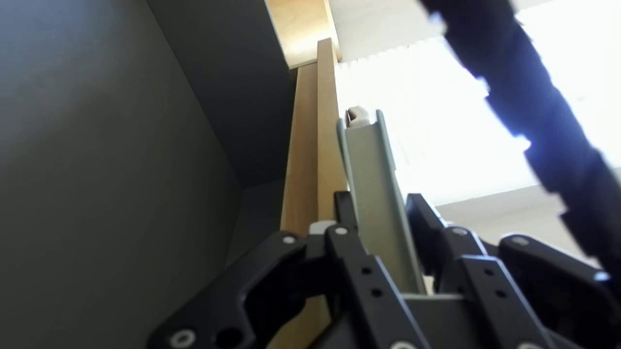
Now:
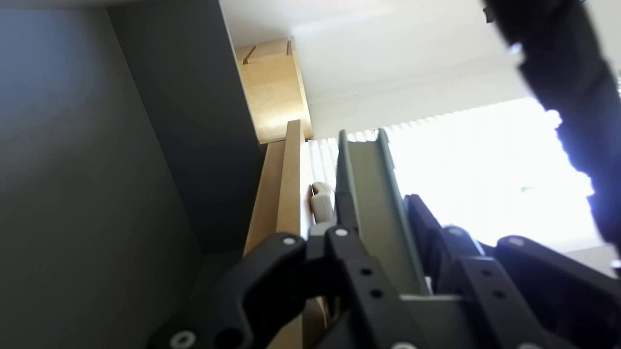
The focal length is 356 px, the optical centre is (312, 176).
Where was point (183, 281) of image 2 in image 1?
[227, 213]
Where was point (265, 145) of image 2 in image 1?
[295, 70]
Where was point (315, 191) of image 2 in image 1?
[352, 116]
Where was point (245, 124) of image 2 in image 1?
[272, 49]
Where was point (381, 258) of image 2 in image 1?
moved
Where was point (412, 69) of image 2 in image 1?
out of view
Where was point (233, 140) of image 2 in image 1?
[261, 67]
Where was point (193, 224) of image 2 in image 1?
[230, 158]
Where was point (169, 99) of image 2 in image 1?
[189, 27]
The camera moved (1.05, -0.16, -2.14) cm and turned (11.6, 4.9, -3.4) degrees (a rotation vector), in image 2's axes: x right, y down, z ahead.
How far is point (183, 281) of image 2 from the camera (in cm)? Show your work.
Same point in image 1: (227, 213)
Lens distortion: small
Corrected for the turn = (227, 213) rotated by (-11.6, -4.9, 3.4) degrees = (185, 284)
Parallax in y = 284 - 281 = 3 px, too small to triangulate
Estimated depth ≈ 58.9 cm
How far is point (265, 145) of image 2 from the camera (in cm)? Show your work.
Same point in image 1: (295, 70)
Lens distortion: small
Corrected for the turn = (295, 70) rotated by (-11.6, -4.9, 3.4) degrees = (269, 143)
Parallax in x = 269 - 265 = 4 px, too small to triangulate
Estimated depth ≈ 59.9 cm
